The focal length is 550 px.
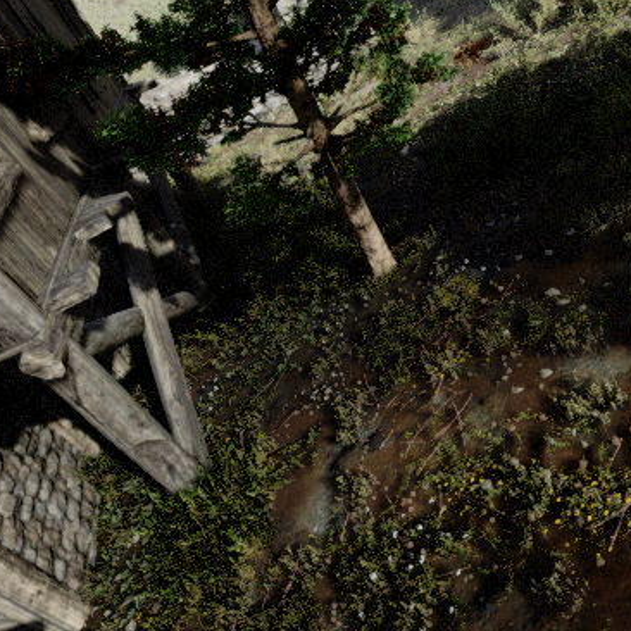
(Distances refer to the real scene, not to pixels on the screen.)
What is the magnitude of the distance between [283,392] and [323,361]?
74 centimetres

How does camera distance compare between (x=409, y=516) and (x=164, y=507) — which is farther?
(x=164, y=507)

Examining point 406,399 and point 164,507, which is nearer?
point 406,399

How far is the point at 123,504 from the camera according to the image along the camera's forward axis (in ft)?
26.1

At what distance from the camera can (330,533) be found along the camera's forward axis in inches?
198

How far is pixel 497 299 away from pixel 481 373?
3.31 ft

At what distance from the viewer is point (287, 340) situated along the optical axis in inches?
329

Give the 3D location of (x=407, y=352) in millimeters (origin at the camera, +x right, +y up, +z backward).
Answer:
(1082, -443, -6330)

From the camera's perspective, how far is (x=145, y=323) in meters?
7.50

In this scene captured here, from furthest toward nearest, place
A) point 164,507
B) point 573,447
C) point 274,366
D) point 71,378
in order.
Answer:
point 274,366, point 164,507, point 71,378, point 573,447

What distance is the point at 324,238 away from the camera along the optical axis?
32.5 feet

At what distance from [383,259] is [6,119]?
4.49m

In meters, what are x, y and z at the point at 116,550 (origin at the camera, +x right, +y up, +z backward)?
(-2.48, -2.97, -6.92)

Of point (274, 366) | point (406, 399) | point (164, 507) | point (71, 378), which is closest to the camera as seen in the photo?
point (71, 378)

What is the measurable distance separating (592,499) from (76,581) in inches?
243

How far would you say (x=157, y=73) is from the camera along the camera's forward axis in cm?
2368

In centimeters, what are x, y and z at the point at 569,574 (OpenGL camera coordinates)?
(183, -186, -354)

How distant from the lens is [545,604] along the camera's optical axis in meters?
3.45

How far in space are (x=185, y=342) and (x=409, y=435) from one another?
20.6 feet

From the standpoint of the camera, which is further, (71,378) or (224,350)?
(224,350)

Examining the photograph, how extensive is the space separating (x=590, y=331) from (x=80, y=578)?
21.7 ft

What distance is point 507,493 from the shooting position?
171 inches

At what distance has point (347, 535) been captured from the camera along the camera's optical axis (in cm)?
496
